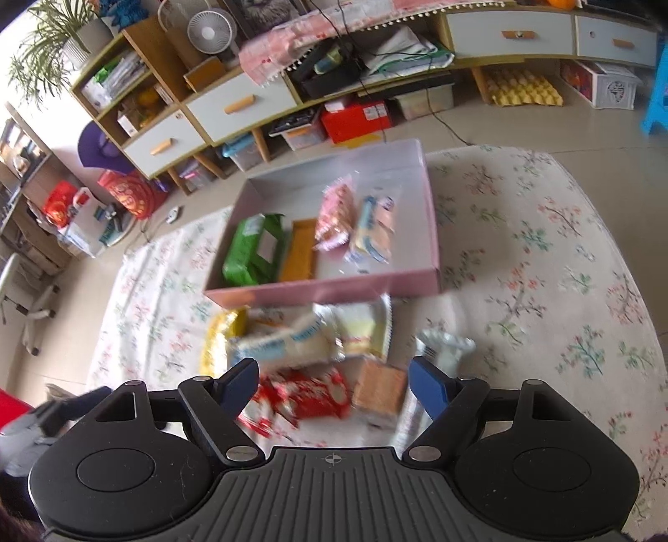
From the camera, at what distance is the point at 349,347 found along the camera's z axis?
10.80 inches

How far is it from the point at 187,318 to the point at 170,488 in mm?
386

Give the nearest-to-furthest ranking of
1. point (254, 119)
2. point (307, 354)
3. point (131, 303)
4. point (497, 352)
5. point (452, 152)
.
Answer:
point (497, 352) < point (307, 354) < point (452, 152) < point (131, 303) < point (254, 119)

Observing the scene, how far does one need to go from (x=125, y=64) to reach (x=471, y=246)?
1206 millimetres

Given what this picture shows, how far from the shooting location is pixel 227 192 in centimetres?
117.2

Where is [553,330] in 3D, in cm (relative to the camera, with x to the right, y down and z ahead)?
(19.0, 3.7, 22.1)

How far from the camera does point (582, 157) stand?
64.7 cm

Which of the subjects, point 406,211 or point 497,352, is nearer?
point 497,352

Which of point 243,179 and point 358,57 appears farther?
point 243,179

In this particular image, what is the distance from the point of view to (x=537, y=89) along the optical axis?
31.60 inches

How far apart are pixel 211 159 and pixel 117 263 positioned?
76.9 centimetres

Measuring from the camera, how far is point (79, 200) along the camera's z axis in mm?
1258

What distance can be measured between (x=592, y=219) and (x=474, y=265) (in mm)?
159

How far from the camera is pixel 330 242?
13.17 inches

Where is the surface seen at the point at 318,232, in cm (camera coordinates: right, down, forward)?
(-1.8, -6.1, 34.1)

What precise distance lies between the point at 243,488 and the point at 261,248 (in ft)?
1.04

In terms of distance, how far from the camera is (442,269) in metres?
0.29

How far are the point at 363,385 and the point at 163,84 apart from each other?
3.792 ft

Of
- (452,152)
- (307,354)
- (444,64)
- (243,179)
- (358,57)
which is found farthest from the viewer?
(243,179)

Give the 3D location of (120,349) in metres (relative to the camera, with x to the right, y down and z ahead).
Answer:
(-0.352, 0.101, 0.417)

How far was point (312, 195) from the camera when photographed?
419 millimetres

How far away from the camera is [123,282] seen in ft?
1.68

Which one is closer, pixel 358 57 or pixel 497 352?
pixel 497 352
